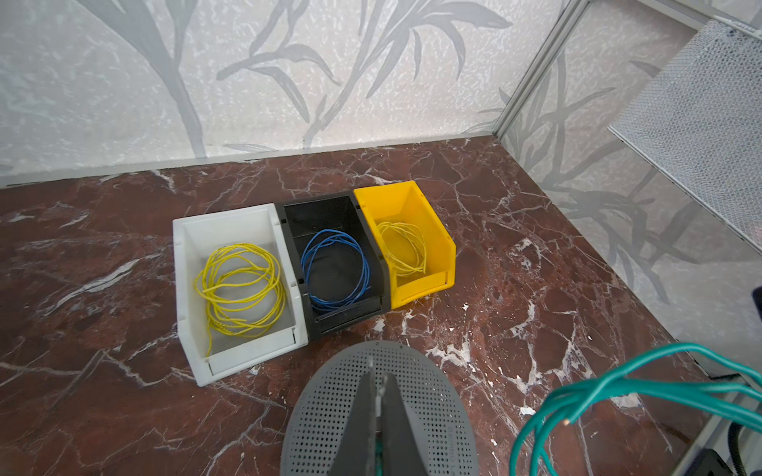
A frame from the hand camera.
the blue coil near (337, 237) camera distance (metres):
0.412
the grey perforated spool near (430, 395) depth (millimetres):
303
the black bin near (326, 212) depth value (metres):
0.432
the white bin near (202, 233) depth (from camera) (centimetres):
35.3
